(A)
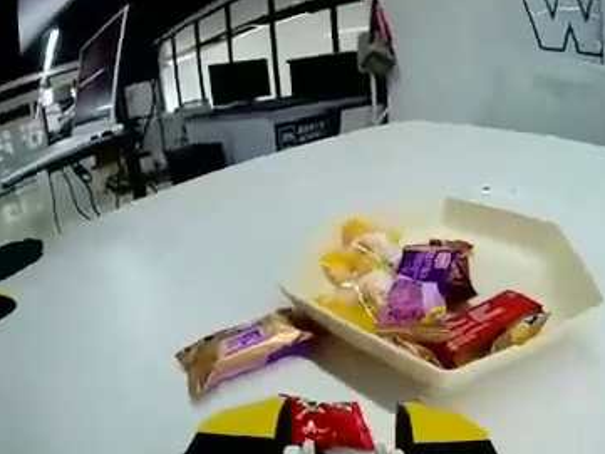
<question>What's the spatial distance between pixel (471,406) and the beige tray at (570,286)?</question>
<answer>Approx. 115 mm.</answer>
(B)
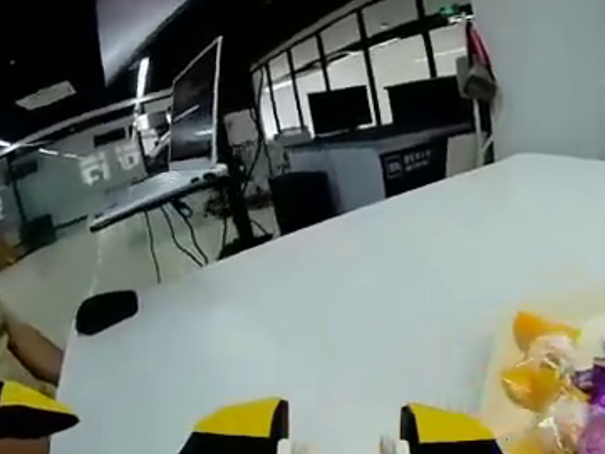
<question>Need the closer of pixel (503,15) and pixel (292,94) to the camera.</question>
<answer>Pixel (503,15).</answer>
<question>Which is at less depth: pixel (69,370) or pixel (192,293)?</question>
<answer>Pixel (69,370).</answer>
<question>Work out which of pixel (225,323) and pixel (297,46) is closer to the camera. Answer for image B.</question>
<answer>Pixel (225,323).</answer>
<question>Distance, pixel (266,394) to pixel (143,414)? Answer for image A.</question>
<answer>Approx. 74 mm.</answer>
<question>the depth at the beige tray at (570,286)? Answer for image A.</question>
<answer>Approx. 184 mm.</answer>
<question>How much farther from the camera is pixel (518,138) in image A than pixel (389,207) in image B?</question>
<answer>126 mm.</answer>
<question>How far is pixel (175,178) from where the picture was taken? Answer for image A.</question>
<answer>Approx. 2614 mm.</answer>
